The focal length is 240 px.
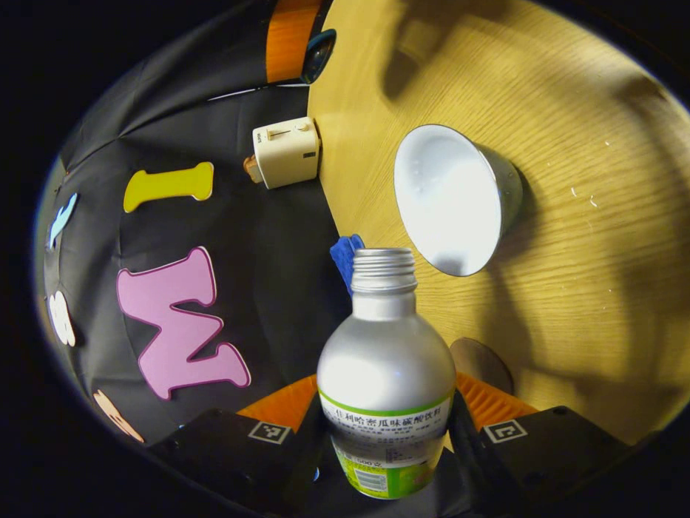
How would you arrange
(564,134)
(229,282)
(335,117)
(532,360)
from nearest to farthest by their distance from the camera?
1. (564,134)
2. (532,360)
3. (335,117)
4. (229,282)

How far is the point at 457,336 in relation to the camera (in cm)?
20.2

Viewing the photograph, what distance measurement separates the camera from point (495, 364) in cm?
15.0

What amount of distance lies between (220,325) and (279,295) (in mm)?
153

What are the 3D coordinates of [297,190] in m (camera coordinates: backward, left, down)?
(-0.593, 0.130, -0.202)

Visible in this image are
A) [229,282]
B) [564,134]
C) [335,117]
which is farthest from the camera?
[229,282]

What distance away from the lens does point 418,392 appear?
7.3 centimetres

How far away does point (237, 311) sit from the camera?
1.503 ft

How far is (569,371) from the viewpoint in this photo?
79 mm

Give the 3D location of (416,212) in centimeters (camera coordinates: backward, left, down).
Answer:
(-13.5, -4.3, -3.2)

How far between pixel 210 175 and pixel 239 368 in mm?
526

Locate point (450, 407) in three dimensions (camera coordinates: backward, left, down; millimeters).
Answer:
(-80, -44, 78)

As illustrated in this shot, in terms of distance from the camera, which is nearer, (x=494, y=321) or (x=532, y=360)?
(x=532, y=360)

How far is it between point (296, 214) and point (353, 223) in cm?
19.9

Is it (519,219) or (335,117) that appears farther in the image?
(335,117)

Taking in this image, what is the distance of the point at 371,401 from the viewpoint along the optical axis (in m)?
0.07

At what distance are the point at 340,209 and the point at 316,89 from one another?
1.186 ft

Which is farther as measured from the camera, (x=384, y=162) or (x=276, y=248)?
(x=276, y=248)

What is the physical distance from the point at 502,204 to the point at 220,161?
2.139 ft

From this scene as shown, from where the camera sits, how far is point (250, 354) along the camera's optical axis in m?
0.43

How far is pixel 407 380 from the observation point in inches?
2.92

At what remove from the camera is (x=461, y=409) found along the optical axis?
77mm

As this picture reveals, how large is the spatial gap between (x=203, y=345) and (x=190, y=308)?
9.0 cm
